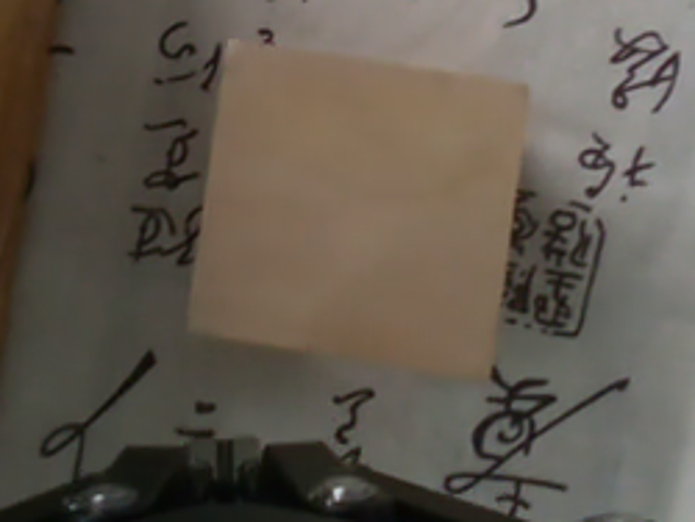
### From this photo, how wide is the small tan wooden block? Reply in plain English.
In reality, the small tan wooden block is 6.2 cm wide.

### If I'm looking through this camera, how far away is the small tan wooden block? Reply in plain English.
Measured from the camera, the small tan wooden block is 25.6 cm away.

